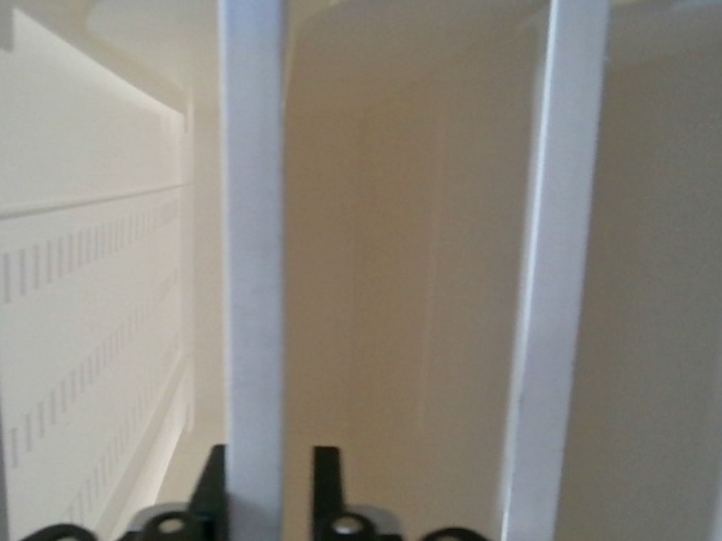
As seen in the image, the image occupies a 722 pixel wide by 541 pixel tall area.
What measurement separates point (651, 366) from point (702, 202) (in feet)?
0.179

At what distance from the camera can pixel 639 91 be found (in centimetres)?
19.9

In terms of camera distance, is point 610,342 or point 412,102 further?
point 412,102

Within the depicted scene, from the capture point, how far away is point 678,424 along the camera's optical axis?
0.192m

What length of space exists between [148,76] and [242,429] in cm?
21.3

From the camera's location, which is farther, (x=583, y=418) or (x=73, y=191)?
(x=583, y=418)

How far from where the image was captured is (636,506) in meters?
0.208

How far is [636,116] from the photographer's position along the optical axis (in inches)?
7.91

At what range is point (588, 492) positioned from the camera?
0.226 metres

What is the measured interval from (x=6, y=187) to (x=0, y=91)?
2.4 cm

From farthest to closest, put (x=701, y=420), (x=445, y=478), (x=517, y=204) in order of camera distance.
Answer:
(x=445, y=478) > (x=701, y=420) > (x=517, y=204)

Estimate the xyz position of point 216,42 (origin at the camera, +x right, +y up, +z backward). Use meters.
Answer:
(-0.050, 0.079, -0.203)

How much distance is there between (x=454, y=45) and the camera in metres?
0.188

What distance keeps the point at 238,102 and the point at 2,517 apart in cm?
11.2

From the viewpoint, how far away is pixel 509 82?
0.153m

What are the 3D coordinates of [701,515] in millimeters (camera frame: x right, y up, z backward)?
(100, -72, -182)

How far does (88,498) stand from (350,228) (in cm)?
26.0

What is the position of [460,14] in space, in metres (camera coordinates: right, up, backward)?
(0.025, 0.066, -0.156)

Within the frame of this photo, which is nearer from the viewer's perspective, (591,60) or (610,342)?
(591,60)

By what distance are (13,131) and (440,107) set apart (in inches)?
5.78

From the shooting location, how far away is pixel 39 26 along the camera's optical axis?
16.0 centimetres

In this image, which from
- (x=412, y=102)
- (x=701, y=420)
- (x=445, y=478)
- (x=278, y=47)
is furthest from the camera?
(x=412, y=102)

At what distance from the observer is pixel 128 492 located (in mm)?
276
